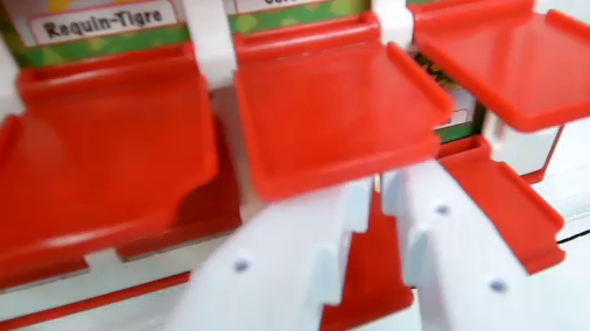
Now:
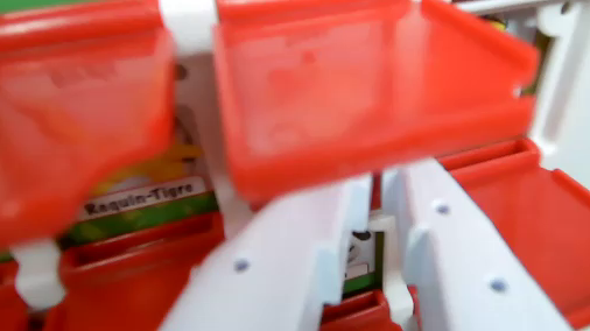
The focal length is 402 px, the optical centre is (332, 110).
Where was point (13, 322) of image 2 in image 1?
out of view
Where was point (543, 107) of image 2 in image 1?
out of view
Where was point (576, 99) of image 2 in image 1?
out of view
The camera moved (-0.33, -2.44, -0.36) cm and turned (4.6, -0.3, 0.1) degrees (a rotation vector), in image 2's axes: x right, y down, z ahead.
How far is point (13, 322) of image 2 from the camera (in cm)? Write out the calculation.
Same point in image 1: out of view, so can't triangulate
Depth by eye ≈ 6.1 cm
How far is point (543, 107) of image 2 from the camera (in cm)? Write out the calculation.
Same point in image 1: out of view, so can't triangulate
Depth by eye ≈ 8.1 cm
